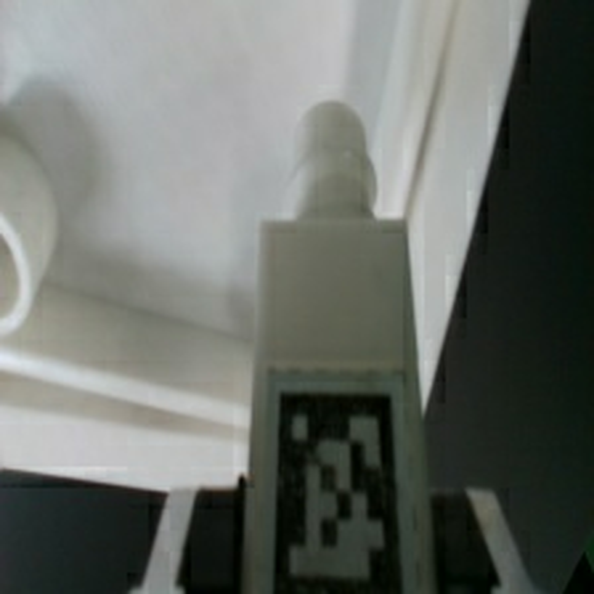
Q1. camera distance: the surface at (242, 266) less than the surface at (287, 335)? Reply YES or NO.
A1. NO

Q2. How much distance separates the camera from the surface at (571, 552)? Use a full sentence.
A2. In camera coordinates, the surface at (571, 552) has a depth of 260mm.

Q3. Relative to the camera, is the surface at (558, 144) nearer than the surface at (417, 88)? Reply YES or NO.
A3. NO

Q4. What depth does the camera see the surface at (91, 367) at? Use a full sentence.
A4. The surface at (91, 367) lies at roughly 159mm from the camera.

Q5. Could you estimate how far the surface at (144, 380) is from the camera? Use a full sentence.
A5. From where the picture was taken, the surface at (144, 380) is about 163mm away.

